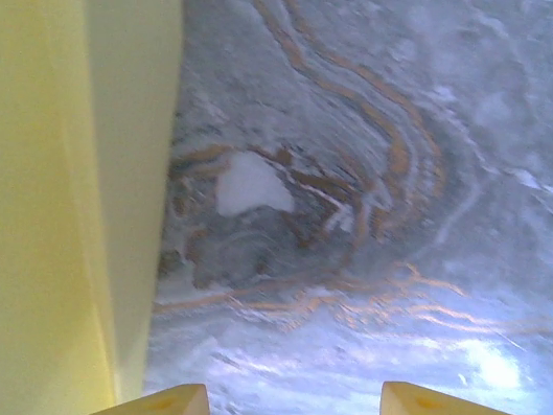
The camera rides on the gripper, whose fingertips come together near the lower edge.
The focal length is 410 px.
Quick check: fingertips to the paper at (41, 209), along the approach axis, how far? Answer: approximately 1.5 inches
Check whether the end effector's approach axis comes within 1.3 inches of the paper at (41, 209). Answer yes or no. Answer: no
